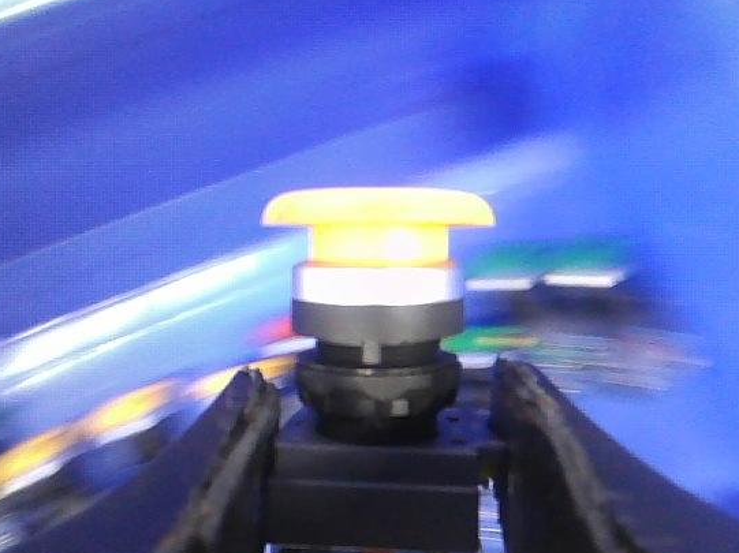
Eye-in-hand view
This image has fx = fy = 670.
Question: What is the depth value of the surface at (x=284, y=234), in mm?
Answer: 379 mm from the camera.

Question: How far away does the surface at (x=410, y=488) sit from the point where this was shot, in mm?
Answer: Looks like 86 mm.

Question: what is the distance from camera to the surface at (x=291, y=18) minus the distance to the surface at (x=235, y=444)
Give it in mm.
Answer: I'd say 194 mm.

Question: Which of the surface at (x=405, y=497) and the surface at (x=176, y=82) is at the greater distance from the camera?
Answer: Probably the surface at (x=176, y=82).

Question: What's the distance from my viewpoint to the surface at (x=686, y=376), in mm?
Answer: The camera is 312 mm from the surface at (x=686, y=376).

Question: Measure how far the surface at (x=235, y=444) and the surface at (x=291, y=18) are from each other. Give it in mm.
Answer: I get 238 mm.

